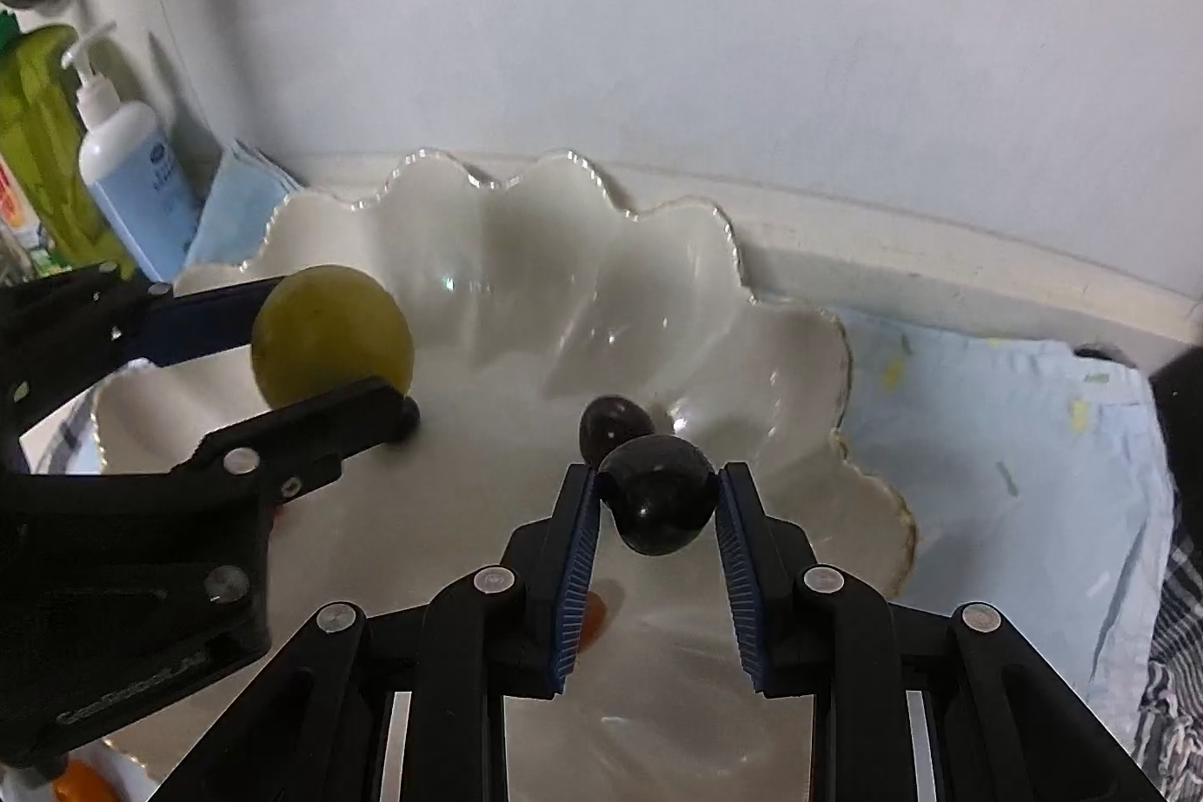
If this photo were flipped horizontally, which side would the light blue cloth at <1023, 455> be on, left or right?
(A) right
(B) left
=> B
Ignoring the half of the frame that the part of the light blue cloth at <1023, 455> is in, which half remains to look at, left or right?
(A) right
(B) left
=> B
